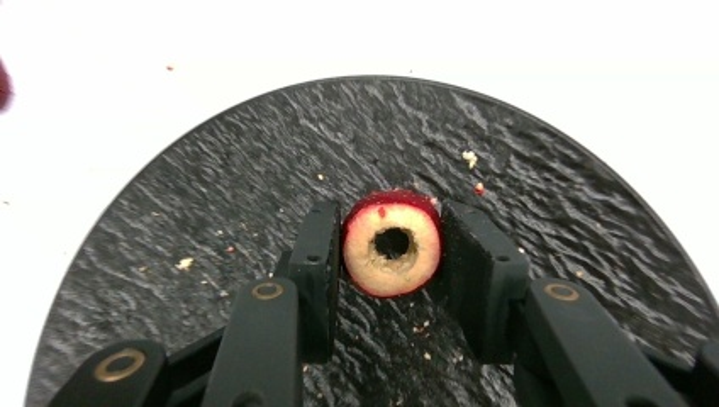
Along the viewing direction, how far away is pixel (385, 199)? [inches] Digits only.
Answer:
3.4
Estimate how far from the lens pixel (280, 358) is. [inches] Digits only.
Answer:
2.0
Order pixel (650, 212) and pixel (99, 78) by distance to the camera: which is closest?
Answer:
pixel (650, 212)
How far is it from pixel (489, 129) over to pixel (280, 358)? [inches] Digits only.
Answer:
3.9
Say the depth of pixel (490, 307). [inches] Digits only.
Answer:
2.8
